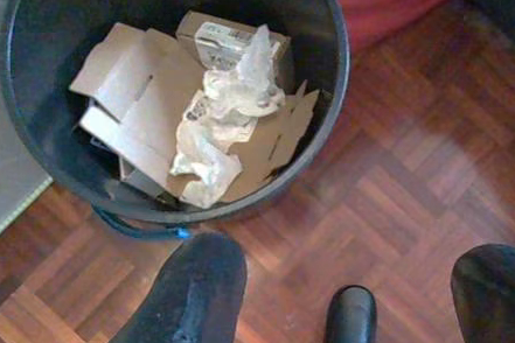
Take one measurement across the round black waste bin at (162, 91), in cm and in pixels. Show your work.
Real size: about 30.1 cm
Opposite edges: (4, 91), (345, 91)
Size in pixels = 345 - 4 = 341 px
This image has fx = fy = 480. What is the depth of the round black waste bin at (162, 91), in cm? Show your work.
Depth = focal length * real size / size in pixels = 480 * 30.1 / 341 = 42.4 cm
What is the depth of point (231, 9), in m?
0.562
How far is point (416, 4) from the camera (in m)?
0.672
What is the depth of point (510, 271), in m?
0.084
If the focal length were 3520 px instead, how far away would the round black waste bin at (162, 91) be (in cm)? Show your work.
Depth = focal length * real size / size in pixels = 3520 * 30.1 / 341 = 310.7 cm
